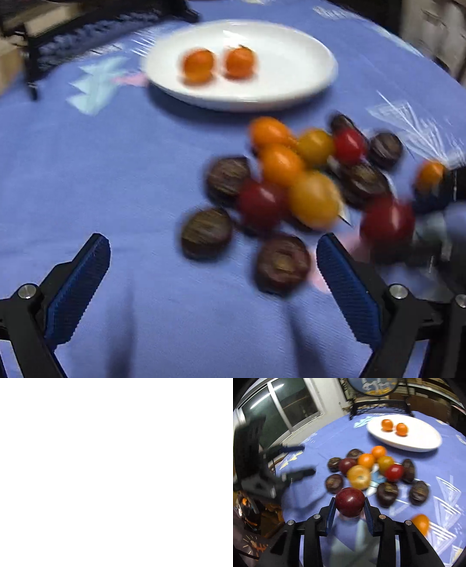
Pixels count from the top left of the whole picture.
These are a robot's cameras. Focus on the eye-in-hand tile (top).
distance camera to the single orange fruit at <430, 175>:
192 mm
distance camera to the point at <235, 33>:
392 mm
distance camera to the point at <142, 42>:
437 mm
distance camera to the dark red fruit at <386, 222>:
138 mm
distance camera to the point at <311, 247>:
188 mm
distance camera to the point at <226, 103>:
246 mm
